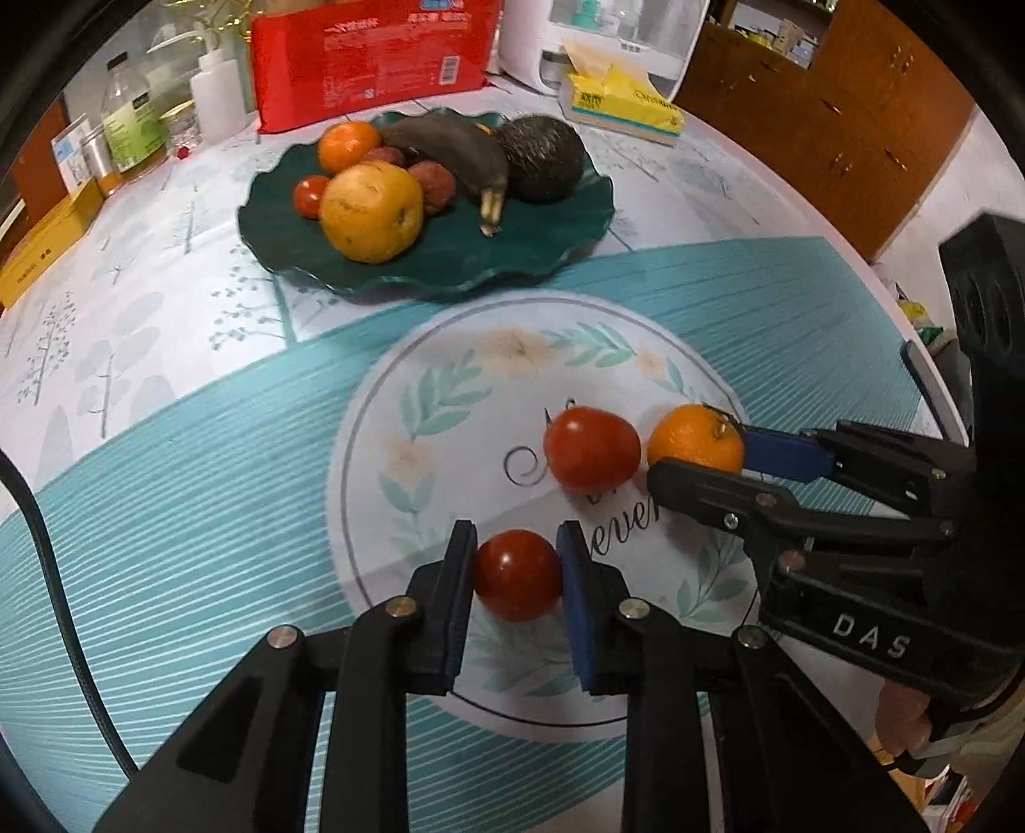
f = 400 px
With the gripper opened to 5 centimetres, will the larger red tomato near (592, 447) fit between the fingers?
Yes

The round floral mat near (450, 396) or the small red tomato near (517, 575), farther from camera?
That would be the round floral mat.

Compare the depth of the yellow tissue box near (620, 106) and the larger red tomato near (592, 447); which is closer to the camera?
The larger red tomato sits closer.

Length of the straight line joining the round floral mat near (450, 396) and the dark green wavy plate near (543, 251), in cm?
Roughly 9.5 centimetres in a straight line.

